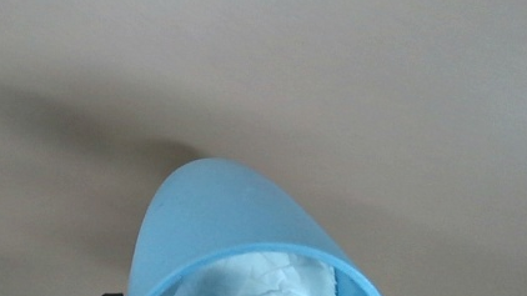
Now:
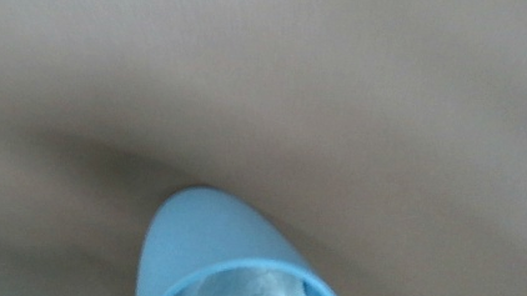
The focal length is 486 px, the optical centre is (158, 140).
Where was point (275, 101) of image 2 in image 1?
[487, 151]
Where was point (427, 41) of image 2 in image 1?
out of view
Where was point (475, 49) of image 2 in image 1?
out of view
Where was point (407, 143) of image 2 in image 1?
out of view
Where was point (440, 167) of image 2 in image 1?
out of view
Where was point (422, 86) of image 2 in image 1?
out of view
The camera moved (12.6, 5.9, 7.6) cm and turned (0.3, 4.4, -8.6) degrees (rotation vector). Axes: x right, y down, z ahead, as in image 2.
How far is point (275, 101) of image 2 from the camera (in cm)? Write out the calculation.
In image 1: (487, 151)
Lens distortion: small
Without the rotation = (487, 151) rotated by (-0.3, -4.4, 8.6) degrees = (430, 197)
Shift in x = 430 - 275 = 155 px
Pixels from centre = 430 - 158 = 272 px
Depth = (focal length * move right - pixels from centre * move ahead) / shift = (486 * 12.6 - 272 * 7.6) / 155 = (6123.6 - 2067.2) / 155 = 4056.4 / 155 = 26.2 cm
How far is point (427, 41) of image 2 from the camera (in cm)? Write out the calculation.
In image 1: out of view, so can't triangulate
Depth by eye: about 24.9 cm
